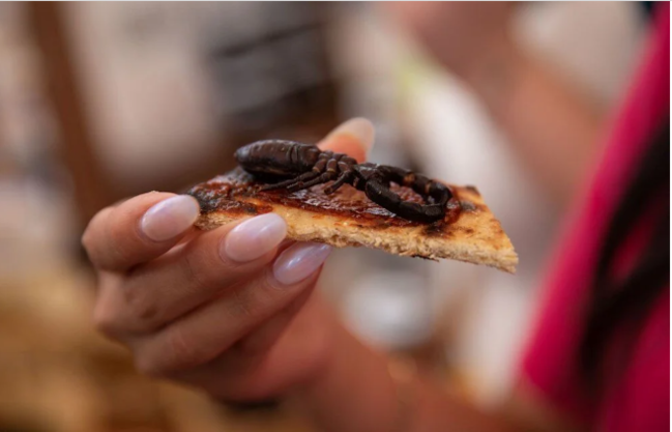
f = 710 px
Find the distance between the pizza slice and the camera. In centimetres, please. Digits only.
19.8
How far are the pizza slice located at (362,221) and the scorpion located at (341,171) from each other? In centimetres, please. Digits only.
1.8
